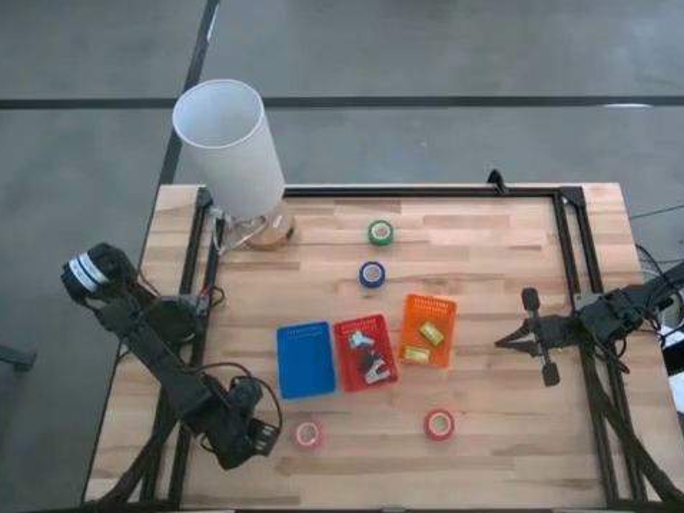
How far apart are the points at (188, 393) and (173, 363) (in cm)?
5.5
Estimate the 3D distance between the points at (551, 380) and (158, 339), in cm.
67.2
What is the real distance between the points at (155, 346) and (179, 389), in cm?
8.1
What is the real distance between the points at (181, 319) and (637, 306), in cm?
86.8
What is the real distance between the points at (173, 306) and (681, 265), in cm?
97.2
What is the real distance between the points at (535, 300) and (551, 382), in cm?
15.4
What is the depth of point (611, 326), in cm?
77.1
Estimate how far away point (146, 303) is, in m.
0.81
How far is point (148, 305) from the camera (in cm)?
81.5
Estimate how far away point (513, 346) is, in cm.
88.6
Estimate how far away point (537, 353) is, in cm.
86.7
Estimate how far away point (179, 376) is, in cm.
71.4
